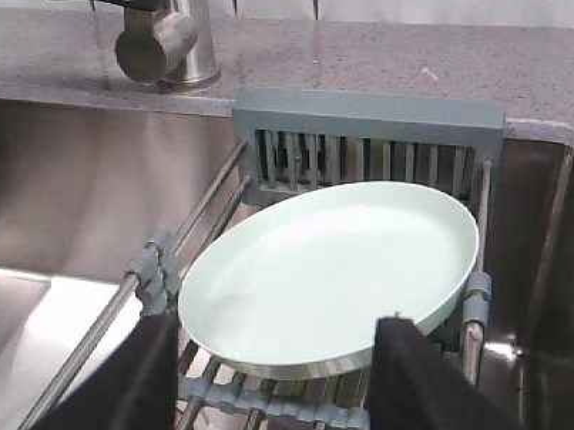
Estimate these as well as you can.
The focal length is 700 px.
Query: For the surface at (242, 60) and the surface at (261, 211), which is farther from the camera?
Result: The surface at (242, 60).
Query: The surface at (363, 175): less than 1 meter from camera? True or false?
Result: True.
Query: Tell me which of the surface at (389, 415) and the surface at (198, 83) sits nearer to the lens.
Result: The surface at (389, 415).
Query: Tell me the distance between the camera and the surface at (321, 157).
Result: 0.53 meters.
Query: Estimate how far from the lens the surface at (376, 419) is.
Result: 0.12 meters.
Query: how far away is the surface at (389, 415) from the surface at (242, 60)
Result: 0.53 meters.
